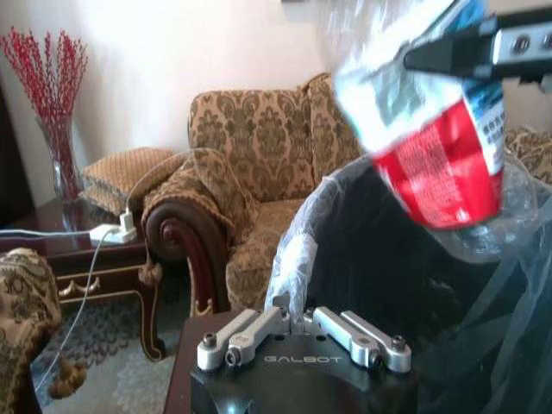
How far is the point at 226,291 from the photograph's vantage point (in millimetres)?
1257

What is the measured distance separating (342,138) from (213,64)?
0.945 meters

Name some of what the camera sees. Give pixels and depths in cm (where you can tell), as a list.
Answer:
- thin white plastic bag (293, 260): 24.2 cm
- red label (440, 168)

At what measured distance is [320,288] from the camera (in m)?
0.268

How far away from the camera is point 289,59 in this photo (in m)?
1.953

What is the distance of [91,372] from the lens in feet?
4.449

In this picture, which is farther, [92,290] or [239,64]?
[239,64]

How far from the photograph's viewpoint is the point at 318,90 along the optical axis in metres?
1.778

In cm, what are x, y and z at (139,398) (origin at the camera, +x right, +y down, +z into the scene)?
(-62.2, 63.2, 123.4)

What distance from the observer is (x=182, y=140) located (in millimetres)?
1963

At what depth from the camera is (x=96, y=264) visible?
1.264 m

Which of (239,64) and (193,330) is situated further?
(239,64)

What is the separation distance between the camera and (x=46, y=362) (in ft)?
4.584

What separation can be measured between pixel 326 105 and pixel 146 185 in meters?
1.106

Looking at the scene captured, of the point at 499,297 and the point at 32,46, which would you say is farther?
the point at 32,46

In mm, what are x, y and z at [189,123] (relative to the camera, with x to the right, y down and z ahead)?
(-549, -389, 1709)

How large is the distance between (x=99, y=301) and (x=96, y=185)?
0.521 meters

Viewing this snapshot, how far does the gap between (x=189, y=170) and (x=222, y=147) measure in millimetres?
323
